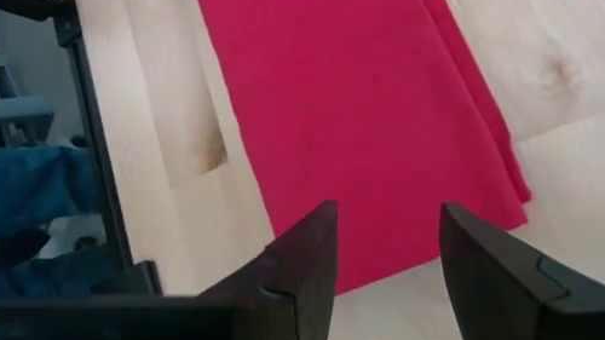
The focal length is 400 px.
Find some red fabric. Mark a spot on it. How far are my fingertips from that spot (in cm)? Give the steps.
Where the fingertips would meet: pixel (392, 216), depth ≈ 10.9 cm
Red fabric: pixel (373, 128), depth ≈ 18.4 cm
Ahead = object depth − fingertip depth = 18.4 − 10.9 = 7.5 cm
Right of the fingertips ≈ -0.2 cm
Down from the fingertips ≈ -2.8 cm
Distance = √(ahead² + right² + down²) = √(7.5² + (-0.2)² + (-2.8)²) = 8.0 cm
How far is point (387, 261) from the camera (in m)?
0.178
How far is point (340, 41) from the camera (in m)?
0.192
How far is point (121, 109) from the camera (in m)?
0.251
